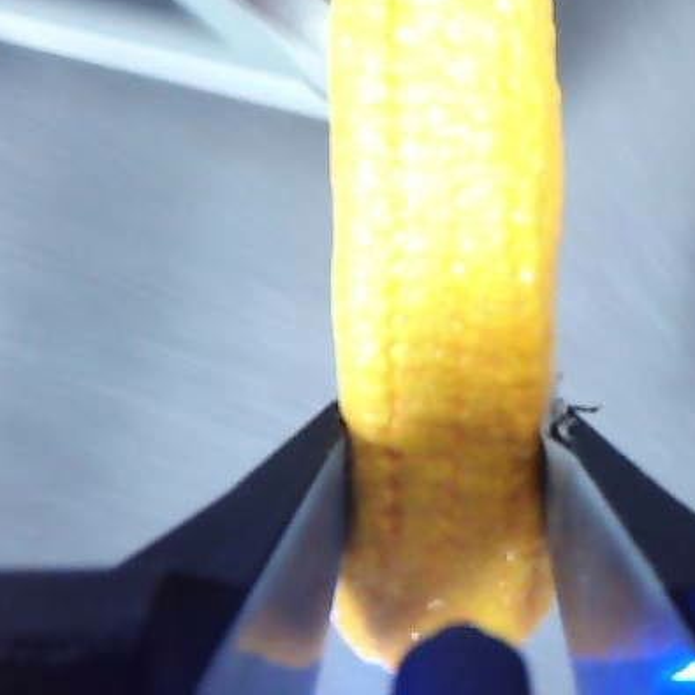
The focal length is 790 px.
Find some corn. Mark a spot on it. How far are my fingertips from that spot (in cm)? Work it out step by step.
Where the fingertips would meet: pixel (449, 423), depth ≈ 13.4 cm
Corn: pixel (446, 101), depth ≈ 13.7 cm
Forward = object depth - fingertip depth = 13.7 - 13.4 = 0.3 cm
Right of the fingertips ≈ -0.1 cm
Down from the fingertips ≈ -5.5 cm
Distance = √(forward² + right² + down²) = √(0.3² + (-0.1)² + (-5.5)²) = 5.5 cm
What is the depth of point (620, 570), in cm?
11.5
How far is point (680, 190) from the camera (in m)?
0.333
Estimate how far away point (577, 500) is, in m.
0.136
